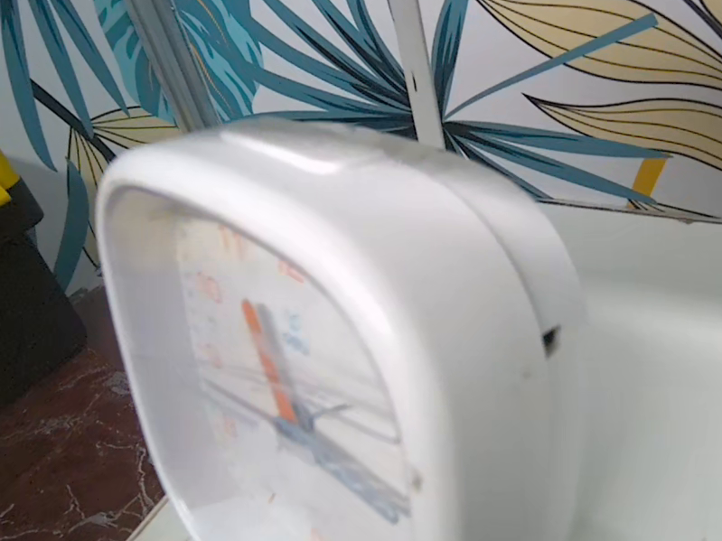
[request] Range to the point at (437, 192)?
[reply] 84 millimeters
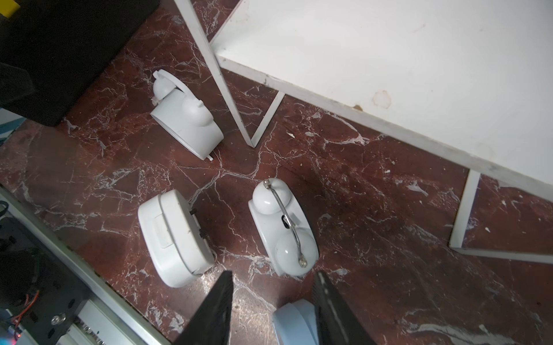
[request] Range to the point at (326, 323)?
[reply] 76 millimeters
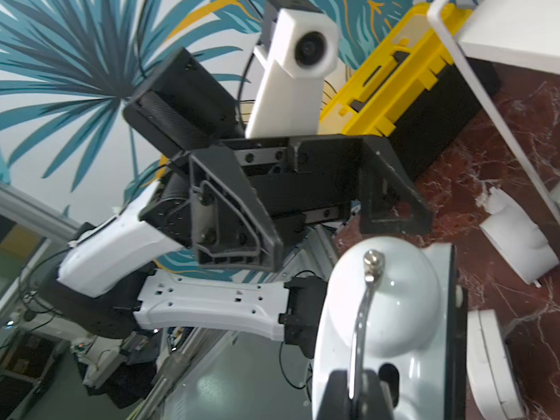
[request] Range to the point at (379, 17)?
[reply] 662 millimeters
